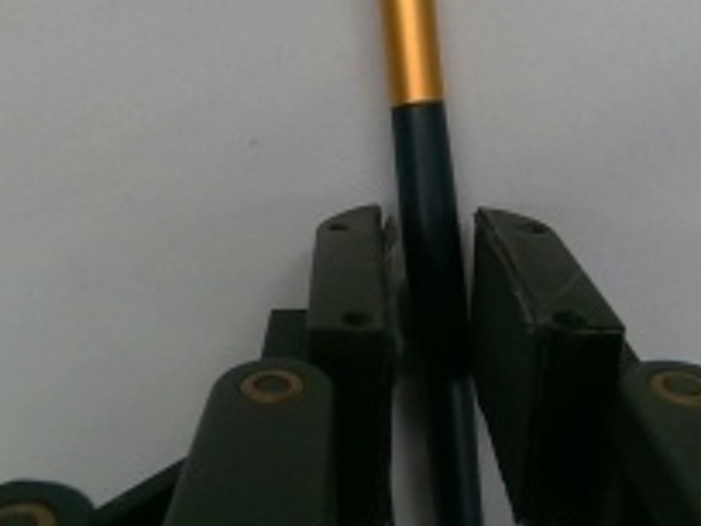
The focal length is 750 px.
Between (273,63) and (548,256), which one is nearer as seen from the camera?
(548,256)

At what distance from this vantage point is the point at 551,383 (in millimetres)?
74

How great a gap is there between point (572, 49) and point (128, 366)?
8.2cm

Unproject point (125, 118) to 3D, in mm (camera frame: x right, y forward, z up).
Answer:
(-34, 111, 22)

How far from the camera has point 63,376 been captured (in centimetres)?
11.6

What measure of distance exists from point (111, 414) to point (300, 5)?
0.069 meters

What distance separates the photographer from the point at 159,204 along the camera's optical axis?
11.3 centimetres

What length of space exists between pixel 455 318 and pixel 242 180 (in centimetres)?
3.9

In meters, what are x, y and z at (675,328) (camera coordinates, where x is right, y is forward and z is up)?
(0.050, 0.114, -0.010)

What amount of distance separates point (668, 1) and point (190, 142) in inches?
2.89

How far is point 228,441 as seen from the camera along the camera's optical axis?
0.062m

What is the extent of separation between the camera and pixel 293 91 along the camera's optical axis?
0.111 meters

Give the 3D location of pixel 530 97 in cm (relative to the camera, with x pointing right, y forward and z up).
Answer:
(2.7, 11.1, 2.4)

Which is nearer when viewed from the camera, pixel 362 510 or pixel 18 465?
pixel 362 510

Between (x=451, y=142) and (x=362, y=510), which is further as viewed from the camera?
(x=451, y=142)

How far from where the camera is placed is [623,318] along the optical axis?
0.114 m

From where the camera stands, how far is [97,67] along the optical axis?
0.363 feet

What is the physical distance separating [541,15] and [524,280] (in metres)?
0.049

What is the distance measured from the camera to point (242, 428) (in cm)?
6.3

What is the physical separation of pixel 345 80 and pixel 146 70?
3.0cm

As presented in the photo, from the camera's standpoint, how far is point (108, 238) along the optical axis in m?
0.113
